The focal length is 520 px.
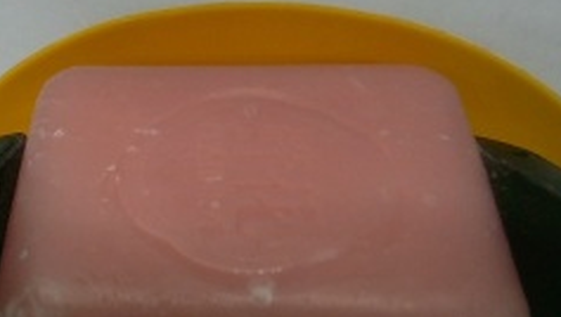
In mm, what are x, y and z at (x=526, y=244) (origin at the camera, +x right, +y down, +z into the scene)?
(36, 13, 83)

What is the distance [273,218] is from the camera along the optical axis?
7.4 cm

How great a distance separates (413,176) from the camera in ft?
0.26

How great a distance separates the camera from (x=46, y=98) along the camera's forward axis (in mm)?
79

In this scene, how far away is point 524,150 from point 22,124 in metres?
0.09

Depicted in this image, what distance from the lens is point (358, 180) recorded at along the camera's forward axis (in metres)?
0.08

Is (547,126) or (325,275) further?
(547,126)

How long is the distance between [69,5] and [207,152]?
116 millimetres

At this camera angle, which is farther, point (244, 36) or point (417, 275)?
point (244, 36)

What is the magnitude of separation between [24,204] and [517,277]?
7.2 centimetres

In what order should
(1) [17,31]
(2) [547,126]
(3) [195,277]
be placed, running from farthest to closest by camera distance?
(1) [17,31] > (2) [547,126] > (3) [195,277]

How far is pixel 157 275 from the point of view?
68 mm

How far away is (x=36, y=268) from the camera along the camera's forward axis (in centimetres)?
6.6

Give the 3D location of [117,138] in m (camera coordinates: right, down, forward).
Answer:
(-0.025, -0.003, 0.077)

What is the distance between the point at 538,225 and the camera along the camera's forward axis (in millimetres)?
81

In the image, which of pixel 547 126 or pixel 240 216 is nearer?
pixel 240 216

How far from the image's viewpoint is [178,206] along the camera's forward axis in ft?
0.24

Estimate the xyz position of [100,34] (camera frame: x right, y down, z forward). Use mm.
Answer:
(-37, -26, 101)

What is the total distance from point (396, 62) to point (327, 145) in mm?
25

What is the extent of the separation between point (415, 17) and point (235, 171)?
4.39 inches

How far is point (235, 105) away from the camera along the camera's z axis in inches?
3.21

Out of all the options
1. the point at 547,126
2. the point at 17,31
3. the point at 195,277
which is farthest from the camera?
the point at 17,31

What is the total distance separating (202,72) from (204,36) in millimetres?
24
